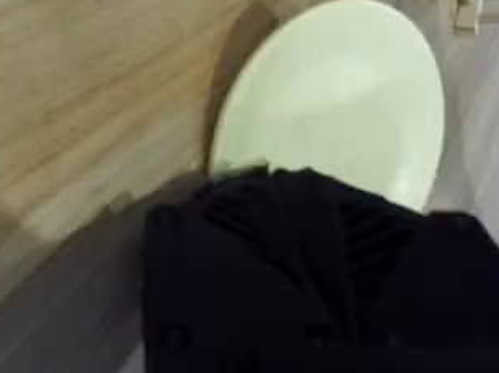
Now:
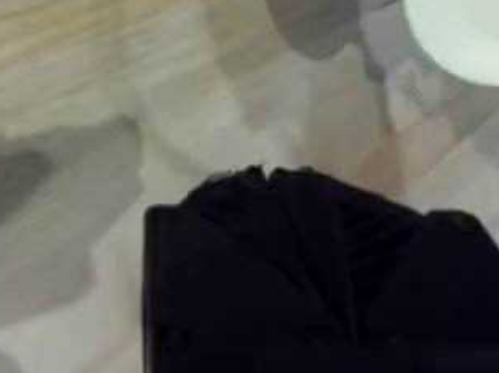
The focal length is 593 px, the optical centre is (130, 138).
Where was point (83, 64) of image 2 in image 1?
[185, 136]
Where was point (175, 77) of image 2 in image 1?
hidden
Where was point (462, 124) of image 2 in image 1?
hidden
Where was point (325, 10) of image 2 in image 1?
hidden
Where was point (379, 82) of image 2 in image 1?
hidden
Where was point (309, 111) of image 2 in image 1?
hidden
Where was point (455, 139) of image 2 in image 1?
hidden
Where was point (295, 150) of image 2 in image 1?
hidden
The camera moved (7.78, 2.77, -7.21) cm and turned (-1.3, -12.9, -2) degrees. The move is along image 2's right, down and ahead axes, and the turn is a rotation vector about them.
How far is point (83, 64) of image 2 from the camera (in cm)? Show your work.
In image 1: (185, 136)
Lens distortion: small
With the camera's turn undone = (185, 136) rotated by (1.3, 12.9, 2) degrees = (325, 126)
Disparity in x = 325 - 83 = 242 px
Pixels from centre = 325 - 130 = 195 px
Depth = (focal length * move right - pixels from centre * move ahead) / disparity = (593 * 7.78 - 195 * (-7.21)) / 242 = (4613.54 - (-1405.95)) / 242 = 6019.49 / 242 = 24.9 cm
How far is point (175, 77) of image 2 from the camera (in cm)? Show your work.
In image 1: hidden, so can't triangulate
Estimated depth ~ 28.0 cm
